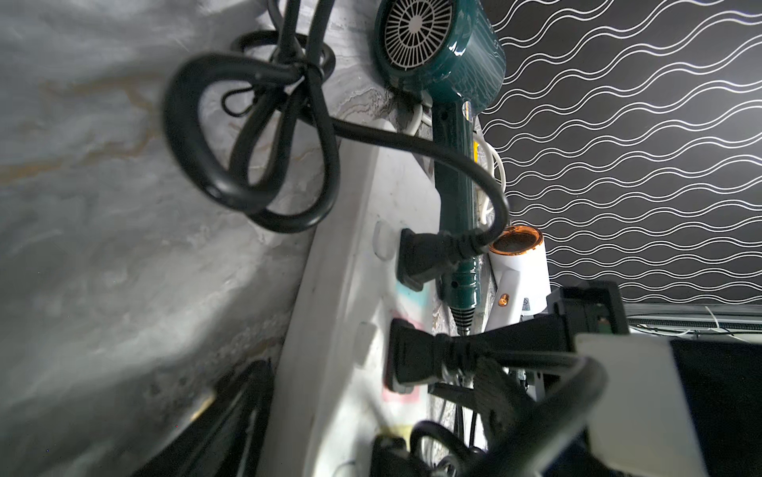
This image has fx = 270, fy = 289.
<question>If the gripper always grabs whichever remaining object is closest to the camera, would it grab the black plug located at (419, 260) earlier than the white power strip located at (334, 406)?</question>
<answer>no</answer>
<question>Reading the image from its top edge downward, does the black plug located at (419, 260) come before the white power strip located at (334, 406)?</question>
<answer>yes</answer>
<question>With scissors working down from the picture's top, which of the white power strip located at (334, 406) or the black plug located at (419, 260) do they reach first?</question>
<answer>the black plug</answer>
